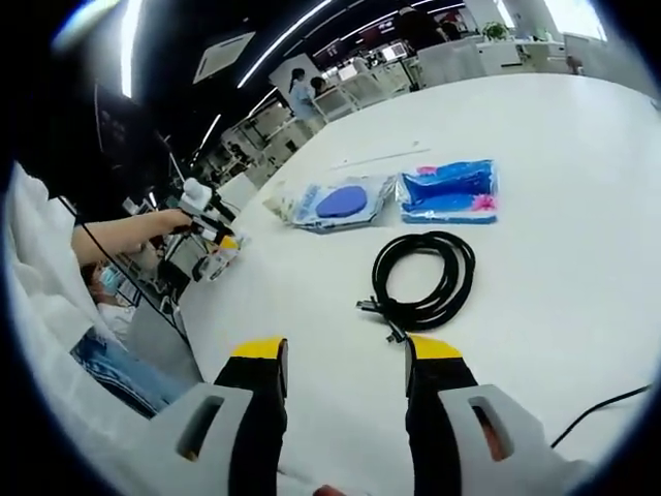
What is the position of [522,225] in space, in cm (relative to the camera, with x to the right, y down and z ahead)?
(19.4, -1.7, 17.3)

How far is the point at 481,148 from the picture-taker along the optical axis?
0.941 ft

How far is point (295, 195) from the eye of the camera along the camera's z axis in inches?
22.60

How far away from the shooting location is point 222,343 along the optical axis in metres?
0.321

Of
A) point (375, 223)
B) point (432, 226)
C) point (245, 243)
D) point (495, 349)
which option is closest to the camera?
point (495, 349)

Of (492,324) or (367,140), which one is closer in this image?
(492,324)

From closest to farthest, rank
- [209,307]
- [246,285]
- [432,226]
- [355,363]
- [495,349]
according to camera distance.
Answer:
[495,349] → [355,363] → [432,226] → [246,285] → [209,307]

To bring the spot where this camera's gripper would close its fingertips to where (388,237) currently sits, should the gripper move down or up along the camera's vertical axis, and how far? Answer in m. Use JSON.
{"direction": "up", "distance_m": 0.062}

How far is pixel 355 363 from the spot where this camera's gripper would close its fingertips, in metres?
0.086

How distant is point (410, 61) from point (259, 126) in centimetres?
391.3

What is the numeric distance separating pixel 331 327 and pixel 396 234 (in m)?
0.141

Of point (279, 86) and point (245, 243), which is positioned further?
point (279, 86)

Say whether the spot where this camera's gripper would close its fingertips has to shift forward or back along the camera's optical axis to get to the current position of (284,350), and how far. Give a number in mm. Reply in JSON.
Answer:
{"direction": "back", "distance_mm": 35}

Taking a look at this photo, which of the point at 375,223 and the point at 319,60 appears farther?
the point at 319,60

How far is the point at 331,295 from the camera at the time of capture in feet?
0.875

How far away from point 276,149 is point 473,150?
16.657ft

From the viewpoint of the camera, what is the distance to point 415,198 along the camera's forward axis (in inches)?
11.04

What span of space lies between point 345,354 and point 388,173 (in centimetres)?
32.0

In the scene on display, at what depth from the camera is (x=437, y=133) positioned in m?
0.395

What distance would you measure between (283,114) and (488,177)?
19.075 feet

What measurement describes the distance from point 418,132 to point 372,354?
470 millimetres

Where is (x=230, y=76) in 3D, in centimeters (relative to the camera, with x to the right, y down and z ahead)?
(-236.7, -355.4, 323.0)

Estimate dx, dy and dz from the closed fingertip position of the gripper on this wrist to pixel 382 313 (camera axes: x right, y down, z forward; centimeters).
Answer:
(2.8, 1.1, 6.6)

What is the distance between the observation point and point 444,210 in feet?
0.807

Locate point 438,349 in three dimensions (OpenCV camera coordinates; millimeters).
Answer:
(45, 49, 84)

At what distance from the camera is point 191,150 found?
416.3 cm

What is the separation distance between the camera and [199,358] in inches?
13.00
